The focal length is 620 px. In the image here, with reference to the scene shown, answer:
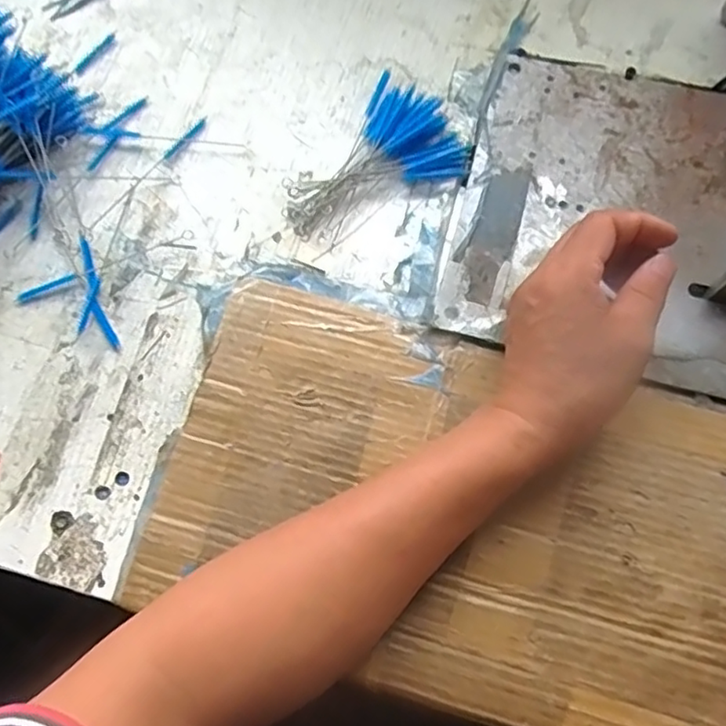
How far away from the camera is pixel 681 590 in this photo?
352 mm

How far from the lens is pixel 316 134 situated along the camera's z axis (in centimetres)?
46.7

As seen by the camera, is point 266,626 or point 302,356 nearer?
point 266,626

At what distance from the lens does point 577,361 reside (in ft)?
1.06

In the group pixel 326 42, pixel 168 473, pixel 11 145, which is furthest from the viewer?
pixel 326 42

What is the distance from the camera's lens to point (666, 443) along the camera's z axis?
1.239 ft

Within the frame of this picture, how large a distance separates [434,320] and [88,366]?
230mm

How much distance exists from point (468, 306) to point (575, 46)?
243 millimetres

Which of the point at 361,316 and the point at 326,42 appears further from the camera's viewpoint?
the point at 326,42

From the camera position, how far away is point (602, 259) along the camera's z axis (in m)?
0.33

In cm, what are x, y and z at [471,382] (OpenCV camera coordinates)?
(6.9, 1.3, 39.5)

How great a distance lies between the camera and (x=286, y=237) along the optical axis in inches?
17.11

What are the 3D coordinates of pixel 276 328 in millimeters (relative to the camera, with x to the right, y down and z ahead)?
(-57, -23, 407)

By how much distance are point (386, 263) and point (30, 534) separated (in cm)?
28.7

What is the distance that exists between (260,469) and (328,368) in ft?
0.25

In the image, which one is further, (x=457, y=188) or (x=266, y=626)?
(x=457, y=188)

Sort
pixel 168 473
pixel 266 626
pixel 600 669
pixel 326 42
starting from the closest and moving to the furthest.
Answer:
1. pixel 266 626
2. pixel 600 669
3. pixel 168 473
4. pixel 326 42

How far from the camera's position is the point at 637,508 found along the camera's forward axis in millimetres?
366

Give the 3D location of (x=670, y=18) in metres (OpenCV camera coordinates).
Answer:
(0.238, -0.267, 0.492)

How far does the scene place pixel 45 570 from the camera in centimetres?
36.5

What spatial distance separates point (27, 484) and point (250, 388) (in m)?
0.15

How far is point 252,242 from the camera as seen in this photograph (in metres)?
0.43

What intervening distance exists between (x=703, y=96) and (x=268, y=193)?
323 mm
